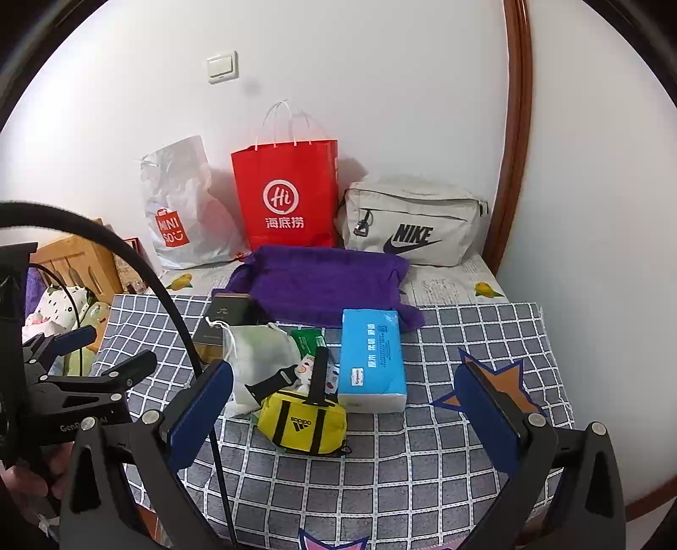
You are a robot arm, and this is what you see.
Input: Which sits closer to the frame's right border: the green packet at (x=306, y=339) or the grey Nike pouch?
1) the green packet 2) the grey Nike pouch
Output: 2) the grey Nike pouch
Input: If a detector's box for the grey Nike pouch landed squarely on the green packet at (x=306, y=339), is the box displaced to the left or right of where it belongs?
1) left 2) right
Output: 1) left
